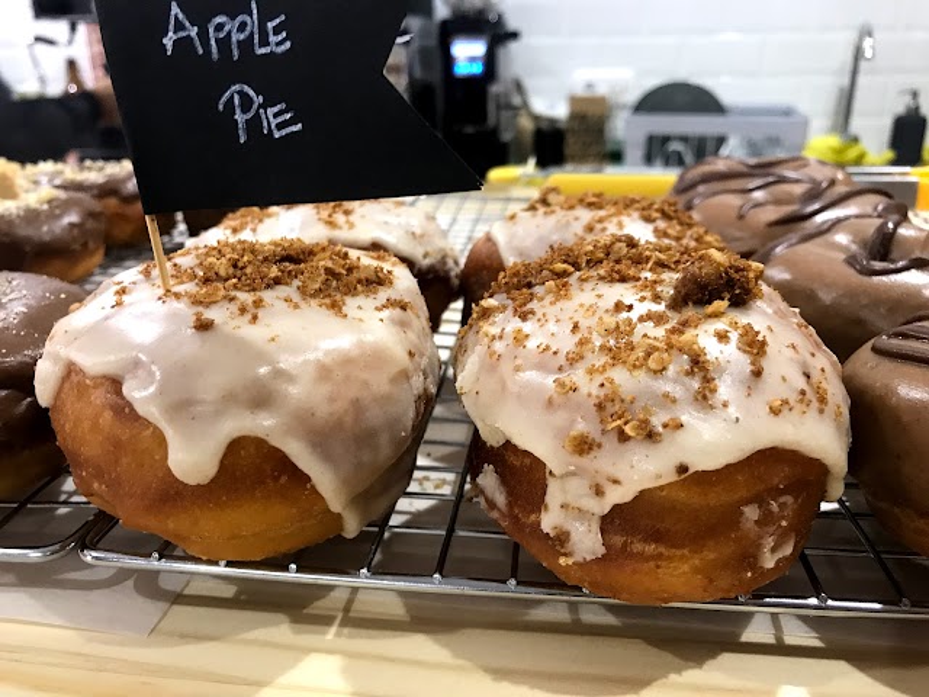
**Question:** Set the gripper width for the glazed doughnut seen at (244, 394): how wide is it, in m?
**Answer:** 0.093 m wide.

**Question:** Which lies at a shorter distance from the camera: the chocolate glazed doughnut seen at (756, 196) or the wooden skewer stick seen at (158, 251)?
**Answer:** The nearer one is the wooden skewer stick.

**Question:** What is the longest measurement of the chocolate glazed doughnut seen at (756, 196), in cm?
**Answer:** My estimate is 7.5 cm.

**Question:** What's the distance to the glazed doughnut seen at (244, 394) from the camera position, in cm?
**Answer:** Around 28.8 cm.

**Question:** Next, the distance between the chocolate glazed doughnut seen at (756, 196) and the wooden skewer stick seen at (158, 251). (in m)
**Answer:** approx 0.239 m

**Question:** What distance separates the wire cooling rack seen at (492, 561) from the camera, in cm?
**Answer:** Maybe 31.5 cm.

